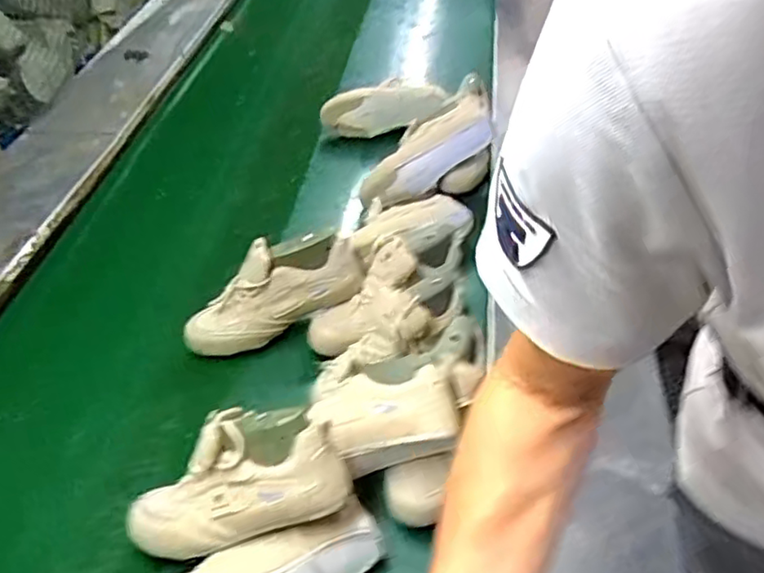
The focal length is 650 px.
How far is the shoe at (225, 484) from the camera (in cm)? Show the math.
Edges: (126, 527), (341, 456)
Physical size across the view ≈ 24.8 cm
Size in pixels = √((341 - 126)² + (527 - 456)²) = 226 px
Depth = focal length × physical size / size in pixels = 650 × 24.8 / 226 = 71.3 cm
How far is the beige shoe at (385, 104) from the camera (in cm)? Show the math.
Edges: (322, 126), (444, 89)
Physical size across the view ≈ 26.9 cm
Size in pixels = √((444 - 322)² + (126 - 89)²) = 127 px
Depth = focal length × physical size / size in pixels = 650 × 26.9 / 127 = 137.7 cm
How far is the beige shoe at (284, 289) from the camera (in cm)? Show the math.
Edges: (183, 339), (352, 244)
Physical size across the view ≈ 28.5 cm
Size in pixels = √((352 - 183)² + (339 - 244)²) = 194 px
Depth = focal length × physical size / size in pixels = 650 × 28.5 / 194 = 95.5 cm
